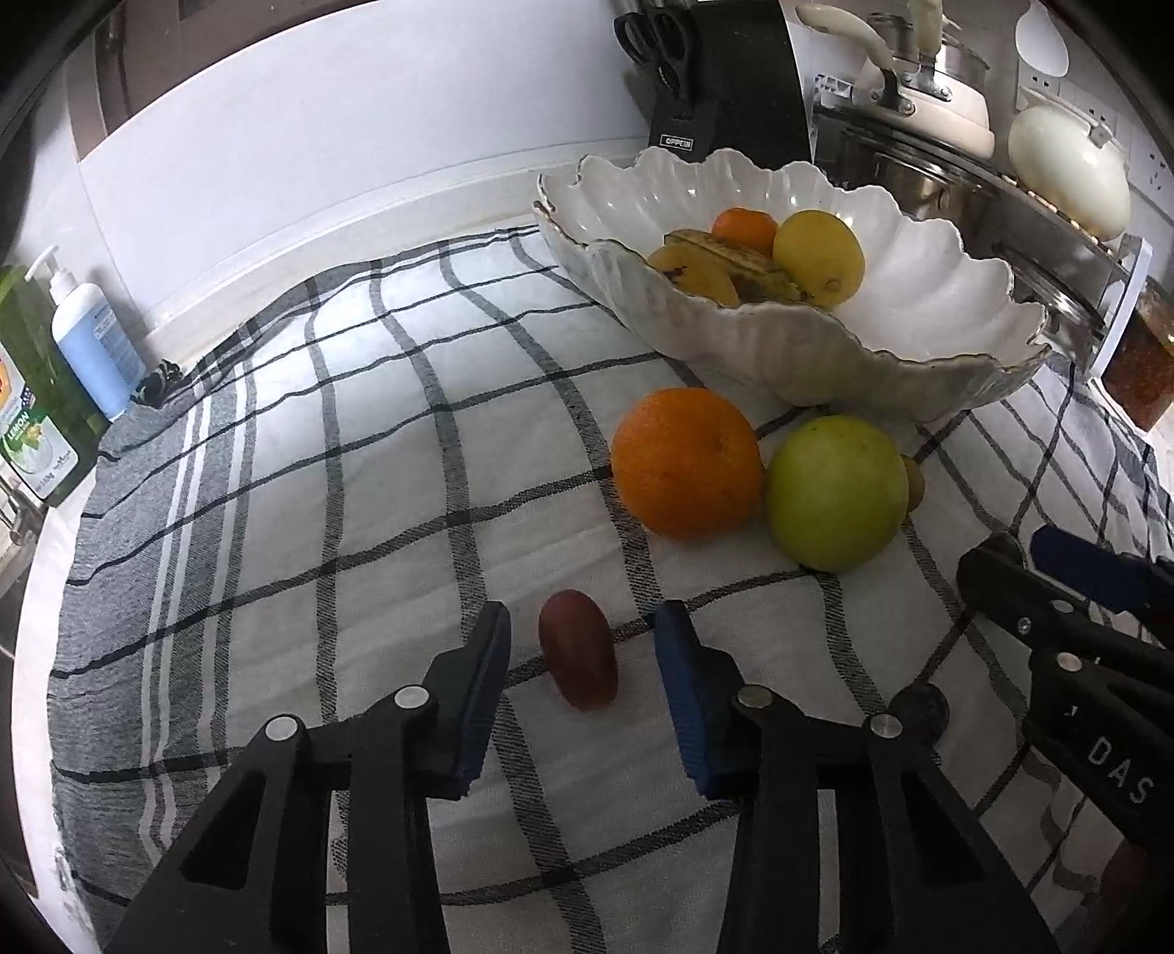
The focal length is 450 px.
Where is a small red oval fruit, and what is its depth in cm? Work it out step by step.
Pixel: (572, 627)
Edges: (546, 661), (611, 638)
Span in pixels = √((611 − 546)² + (661 − 638)²) = 69 px
True span ≈ 1.8 cm
Depth = focal length × true span / span in pixels = 450 × 1.8 / 69 = 11.7 cm
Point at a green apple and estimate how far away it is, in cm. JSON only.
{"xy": [837, 481], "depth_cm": 11.1}
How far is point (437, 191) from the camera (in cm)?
31.0
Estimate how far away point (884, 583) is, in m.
0.128
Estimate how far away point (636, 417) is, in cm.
13.0
